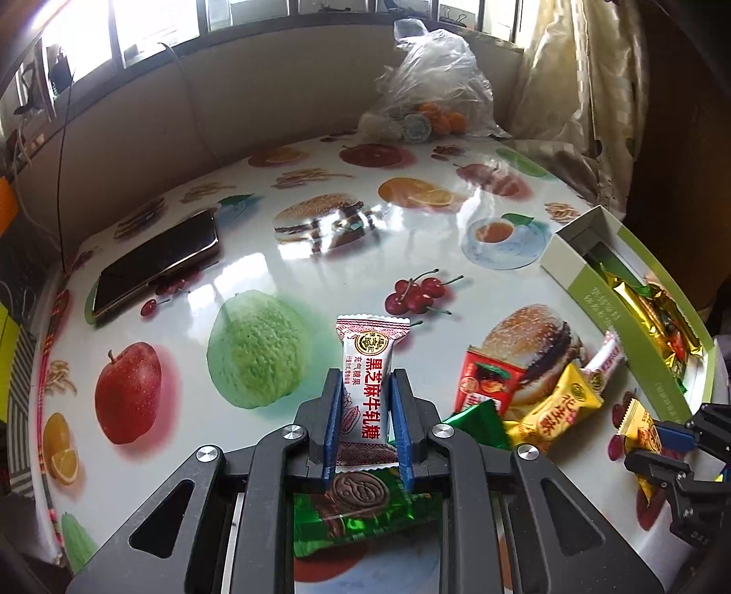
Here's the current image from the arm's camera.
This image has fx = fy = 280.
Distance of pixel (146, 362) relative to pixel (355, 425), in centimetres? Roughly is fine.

17 centimetres

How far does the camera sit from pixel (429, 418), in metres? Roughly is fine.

0.09 metres

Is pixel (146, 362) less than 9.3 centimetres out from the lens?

no

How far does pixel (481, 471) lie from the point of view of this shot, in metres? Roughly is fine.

0.06 metres

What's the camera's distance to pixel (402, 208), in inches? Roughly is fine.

10 inches

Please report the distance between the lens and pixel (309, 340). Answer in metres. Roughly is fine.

0.18 metres

